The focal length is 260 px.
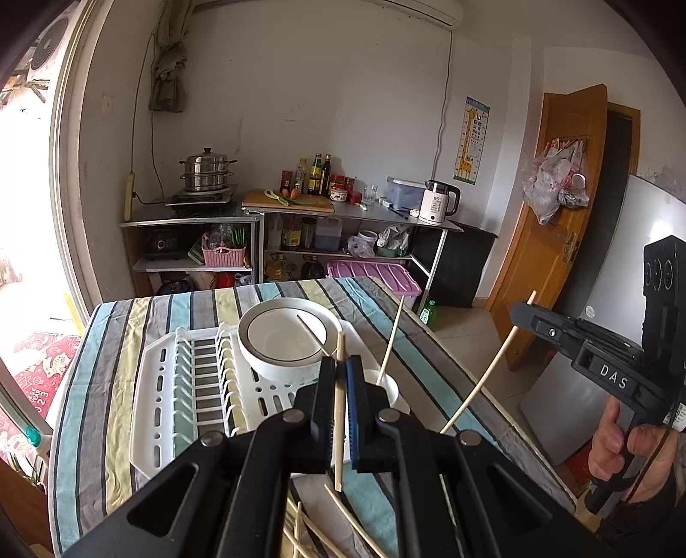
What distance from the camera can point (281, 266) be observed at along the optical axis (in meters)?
1.578

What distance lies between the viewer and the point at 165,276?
4.335 feet

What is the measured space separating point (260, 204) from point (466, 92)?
1673mm

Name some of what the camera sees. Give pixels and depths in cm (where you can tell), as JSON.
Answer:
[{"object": "steamer pot", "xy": [208, 172], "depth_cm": 108.5}, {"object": "white dish rack", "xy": [172, 386], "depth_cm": 32.3}, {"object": "kettle", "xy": [437, 202], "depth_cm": 129.2}, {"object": "white bowl", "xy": [257, 356], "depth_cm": 32.9}, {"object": "white utensil cup", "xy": [388, 386]}, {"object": "striped cloth", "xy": [107, 365]}]

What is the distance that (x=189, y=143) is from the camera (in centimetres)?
120.1

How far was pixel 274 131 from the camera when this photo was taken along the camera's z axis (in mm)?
1317

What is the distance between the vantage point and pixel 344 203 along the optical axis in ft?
4.816

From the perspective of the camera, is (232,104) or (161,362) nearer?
(161,362)

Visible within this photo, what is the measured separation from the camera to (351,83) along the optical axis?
1.236m

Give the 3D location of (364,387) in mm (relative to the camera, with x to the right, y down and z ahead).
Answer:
(10, 34, 94)

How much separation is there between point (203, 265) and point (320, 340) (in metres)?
1.071

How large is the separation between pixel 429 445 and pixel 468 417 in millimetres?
392

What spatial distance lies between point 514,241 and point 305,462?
2272 millimetres

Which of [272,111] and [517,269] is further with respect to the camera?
[517,269]

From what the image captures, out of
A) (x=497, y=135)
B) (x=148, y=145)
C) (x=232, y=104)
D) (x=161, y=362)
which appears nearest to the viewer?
(x=161, y=362)

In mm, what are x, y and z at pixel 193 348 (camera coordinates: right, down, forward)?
(-251, 92, 401)

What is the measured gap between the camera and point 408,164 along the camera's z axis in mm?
1578

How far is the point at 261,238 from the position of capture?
122.2cm
